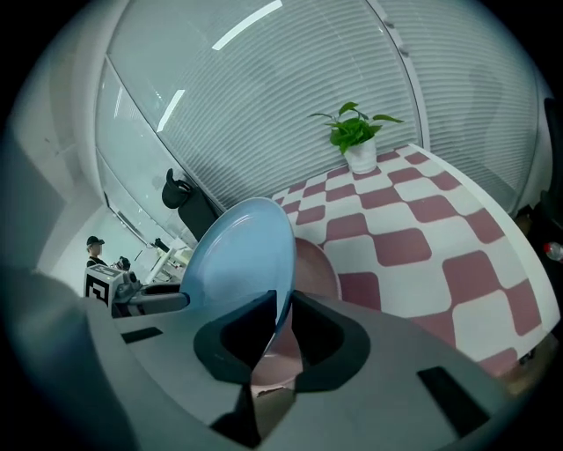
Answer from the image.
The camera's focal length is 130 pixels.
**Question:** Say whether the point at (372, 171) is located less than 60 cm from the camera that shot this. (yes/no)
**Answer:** yes

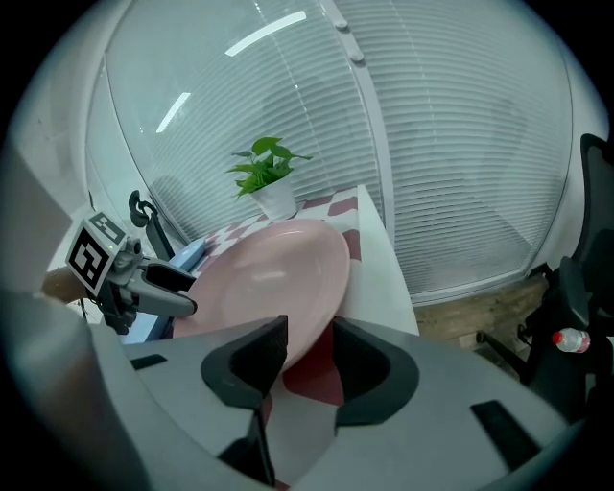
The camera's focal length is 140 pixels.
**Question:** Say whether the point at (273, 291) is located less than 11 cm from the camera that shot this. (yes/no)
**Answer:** no

